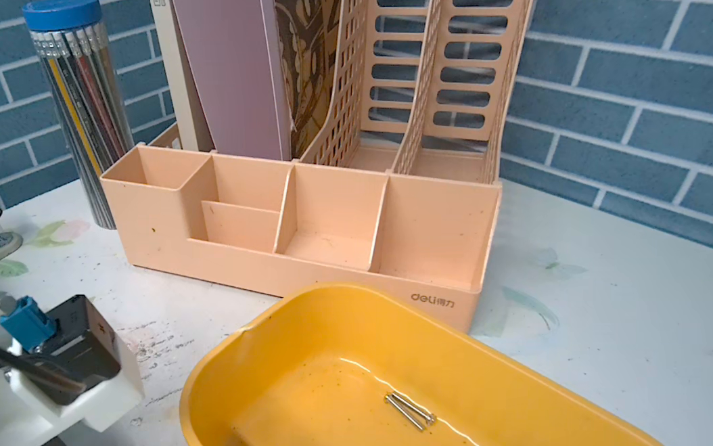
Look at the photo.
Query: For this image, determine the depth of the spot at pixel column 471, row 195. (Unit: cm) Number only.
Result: 40.1
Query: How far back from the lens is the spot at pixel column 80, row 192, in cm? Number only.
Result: 55.9
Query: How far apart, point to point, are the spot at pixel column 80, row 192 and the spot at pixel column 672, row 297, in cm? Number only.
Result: 64.5
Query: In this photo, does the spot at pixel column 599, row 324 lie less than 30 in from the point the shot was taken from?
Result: yes
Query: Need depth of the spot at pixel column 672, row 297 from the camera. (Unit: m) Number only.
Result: 0.461
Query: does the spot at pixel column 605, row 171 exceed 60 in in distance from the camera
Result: no
